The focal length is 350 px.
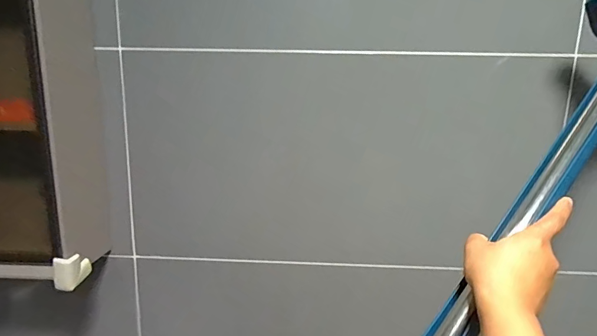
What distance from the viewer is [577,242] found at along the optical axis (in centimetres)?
74.6

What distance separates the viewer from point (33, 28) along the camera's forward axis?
52.7 cm

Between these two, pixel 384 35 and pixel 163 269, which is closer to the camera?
pixel 384 35

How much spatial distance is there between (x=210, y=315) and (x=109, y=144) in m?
0.455

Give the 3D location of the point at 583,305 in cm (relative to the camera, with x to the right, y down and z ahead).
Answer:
(61.0, 29.4, 75.8)

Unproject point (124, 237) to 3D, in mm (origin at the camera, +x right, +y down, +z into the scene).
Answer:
(-348, 140, 710)

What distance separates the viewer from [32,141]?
0.630 meters

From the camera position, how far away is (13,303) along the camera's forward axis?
34.31 inches

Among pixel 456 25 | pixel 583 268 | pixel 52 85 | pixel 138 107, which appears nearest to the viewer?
pixel 52 85

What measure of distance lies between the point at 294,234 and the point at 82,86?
492 mm

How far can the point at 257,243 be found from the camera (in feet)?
2.618

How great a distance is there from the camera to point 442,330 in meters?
0.343

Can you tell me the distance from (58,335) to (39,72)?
683 millimetres

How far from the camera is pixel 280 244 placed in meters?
0.799

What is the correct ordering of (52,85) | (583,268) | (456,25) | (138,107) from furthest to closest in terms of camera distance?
(583,268), (138,107), (456,25), (52,85)

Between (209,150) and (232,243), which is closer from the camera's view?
(209,150)

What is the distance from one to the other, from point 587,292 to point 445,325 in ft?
2.073

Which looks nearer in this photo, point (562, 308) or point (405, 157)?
point (405, 157)

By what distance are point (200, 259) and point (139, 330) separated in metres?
0.213

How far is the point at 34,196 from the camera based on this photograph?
2.402 ft

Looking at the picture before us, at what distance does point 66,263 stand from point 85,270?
0.041 metres

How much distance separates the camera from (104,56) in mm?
651

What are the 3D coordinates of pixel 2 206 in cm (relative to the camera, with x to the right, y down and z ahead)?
(-58.0, 7.4, 69.2)
